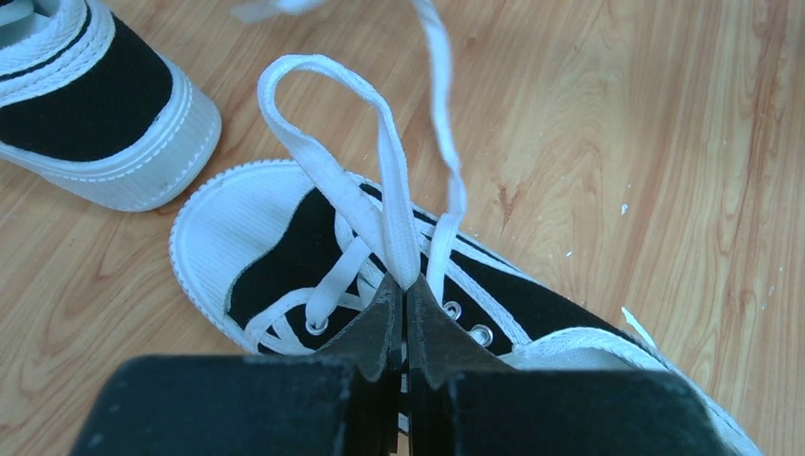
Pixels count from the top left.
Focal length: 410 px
(1) If the gripper were lined up over the shoe at (110,123) but meant to reach the black-and-white sneaker at (291,233), which way should it shift in the image, right or left?
Options: right | left
Solution: right
(2) Trimming the picture strip by strip from its bottom, does the black-and-white sneaker at (291,233) survive longer than the shoe at (110,123)?
Options: no | yes
Solution: no
(3) Seen from the camera, does reaching the shoe at (110,123) from its right put the hand between the black-and-white sneaker at (291,233) and the shoe at (110,123)?
Options: no | yes
Solution: yes
